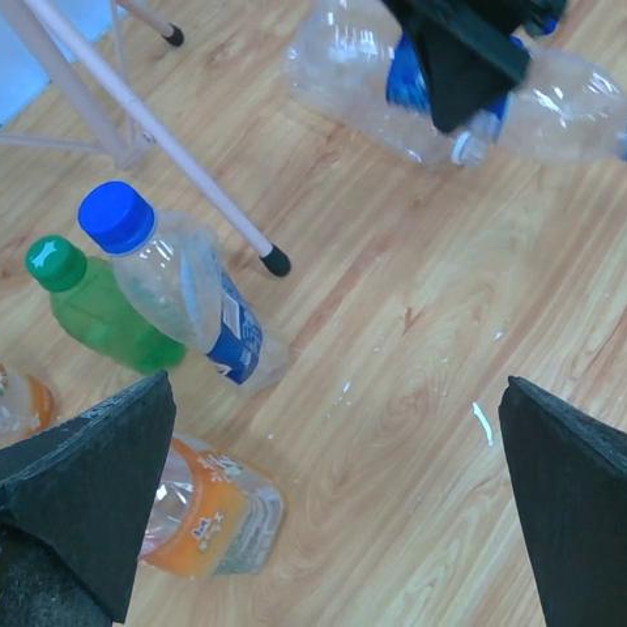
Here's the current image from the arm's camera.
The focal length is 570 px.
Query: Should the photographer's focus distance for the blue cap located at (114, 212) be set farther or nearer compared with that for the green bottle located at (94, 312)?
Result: Nearer.
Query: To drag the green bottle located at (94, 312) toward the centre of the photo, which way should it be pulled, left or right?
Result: Right.
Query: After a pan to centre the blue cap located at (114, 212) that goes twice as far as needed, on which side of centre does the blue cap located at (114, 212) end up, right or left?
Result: Right.
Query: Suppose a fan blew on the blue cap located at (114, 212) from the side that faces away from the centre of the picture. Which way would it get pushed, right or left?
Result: Right.
